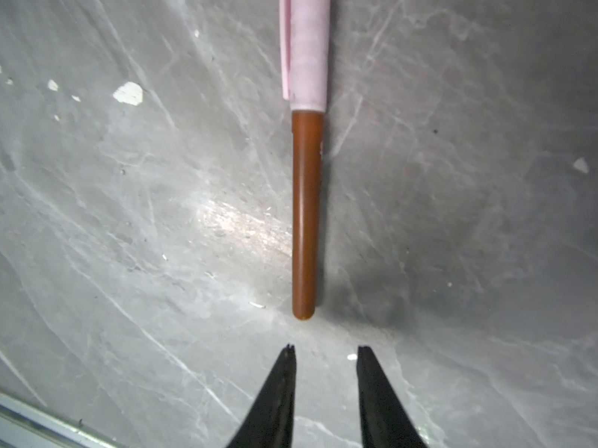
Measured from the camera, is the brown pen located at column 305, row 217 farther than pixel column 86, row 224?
nope

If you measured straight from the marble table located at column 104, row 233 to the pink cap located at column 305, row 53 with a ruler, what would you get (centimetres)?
roughly 12 cm

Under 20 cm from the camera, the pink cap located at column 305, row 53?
yep

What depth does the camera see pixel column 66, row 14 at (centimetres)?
roughly 11 cm

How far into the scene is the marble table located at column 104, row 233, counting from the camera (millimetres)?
roughly 133 mm

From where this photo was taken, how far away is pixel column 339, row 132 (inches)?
roughly 4 in

